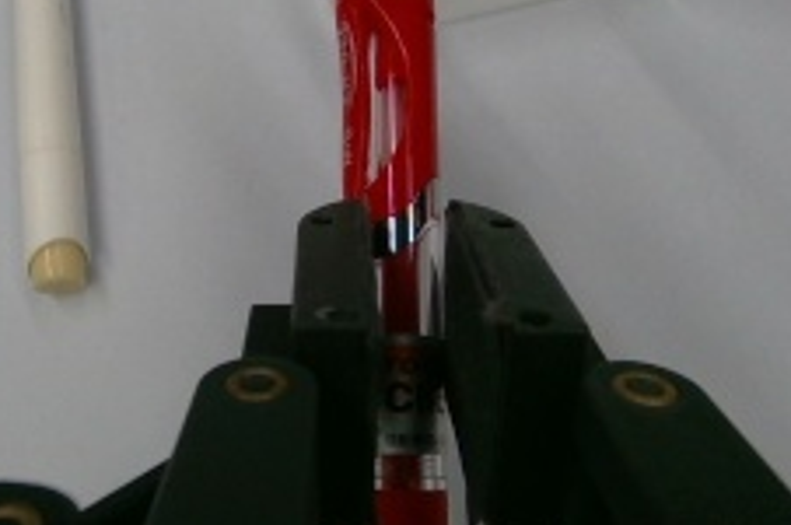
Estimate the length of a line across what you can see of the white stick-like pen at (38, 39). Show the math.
Real span ≈ 1.2 cm
Endpoints: (15, 41), (71, 38)
Span in the image = √((71 − 15)² + (41 − 38)²) = 56 px
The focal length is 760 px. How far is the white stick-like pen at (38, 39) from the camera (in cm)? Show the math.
Distance = focal length × real span ÷ span in the image = 760 × 1.2 ÷ 56 = 16.3 cm
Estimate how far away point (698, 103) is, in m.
0.170
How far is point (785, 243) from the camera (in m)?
0.157
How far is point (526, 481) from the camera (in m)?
0.069
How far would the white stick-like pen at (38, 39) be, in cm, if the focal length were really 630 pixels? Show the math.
Distance = focal length × real span ÷ span in the image = 630 × 1.2 ÷ 56 = 13.5 cm
